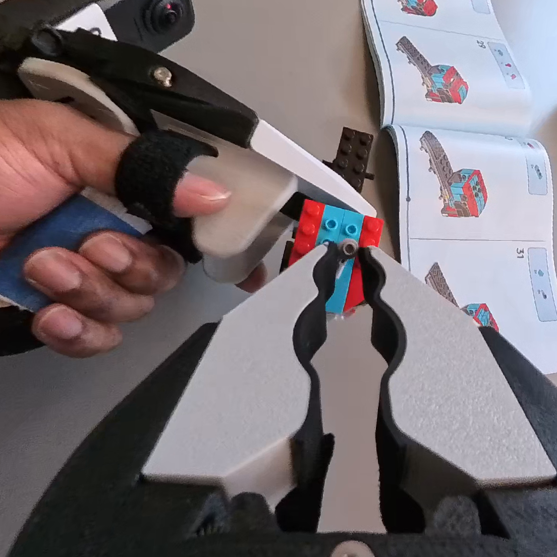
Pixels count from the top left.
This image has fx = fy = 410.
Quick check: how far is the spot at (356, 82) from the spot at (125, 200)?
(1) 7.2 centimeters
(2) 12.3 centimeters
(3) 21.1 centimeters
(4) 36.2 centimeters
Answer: (3) 21.1 centimeters
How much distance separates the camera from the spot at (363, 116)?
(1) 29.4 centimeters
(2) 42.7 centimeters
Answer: (1) 29.4 centimeters
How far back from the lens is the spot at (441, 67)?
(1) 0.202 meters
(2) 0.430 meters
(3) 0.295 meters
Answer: (3) 0.295 meters
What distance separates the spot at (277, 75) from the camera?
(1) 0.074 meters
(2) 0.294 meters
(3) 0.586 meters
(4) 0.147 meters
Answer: (2) 0.294 meters
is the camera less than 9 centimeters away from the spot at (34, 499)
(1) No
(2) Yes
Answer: (1) No
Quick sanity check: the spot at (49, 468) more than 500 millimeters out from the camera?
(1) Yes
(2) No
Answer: (2) No
